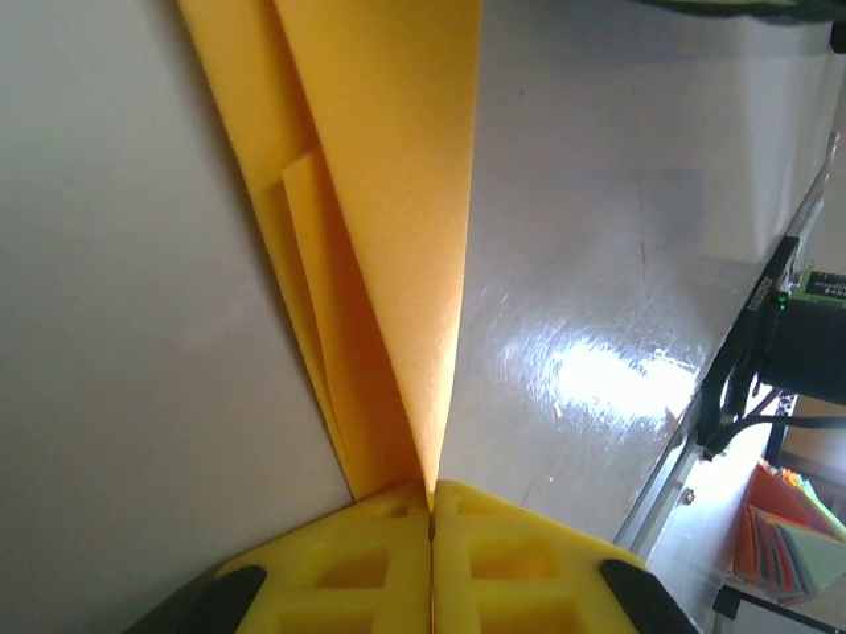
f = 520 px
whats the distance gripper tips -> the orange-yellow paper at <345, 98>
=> 7.0 centimetres
